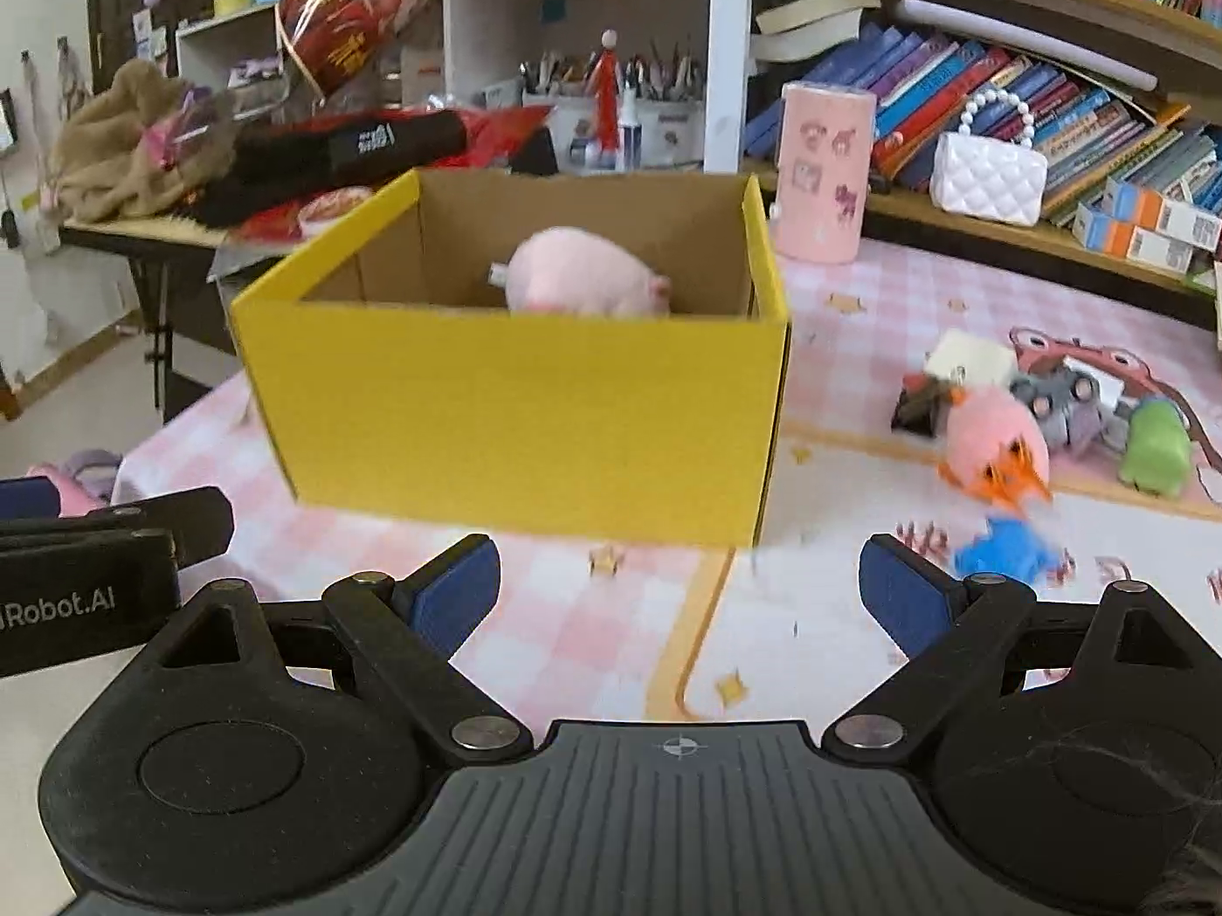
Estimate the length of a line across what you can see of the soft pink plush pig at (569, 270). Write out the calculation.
True size ≈ 9.7 cm
Endpoints: (507, 267), (660, 276)
Size in pixels = √((660 - 507)² + (276 - 267)²) = 153 px
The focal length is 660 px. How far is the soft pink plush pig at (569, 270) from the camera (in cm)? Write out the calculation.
Depth = focal length · true size / size in pixels = 660 · 9.7 / 153 = 41.8 cm
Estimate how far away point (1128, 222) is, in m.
0.570
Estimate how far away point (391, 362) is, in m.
0.249
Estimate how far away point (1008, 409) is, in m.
0.313
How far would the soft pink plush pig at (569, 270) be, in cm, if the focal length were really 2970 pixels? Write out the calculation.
Depth = focal length · true size / size in pixels = 2970 · 9.7 / 153 = 188.3 cm
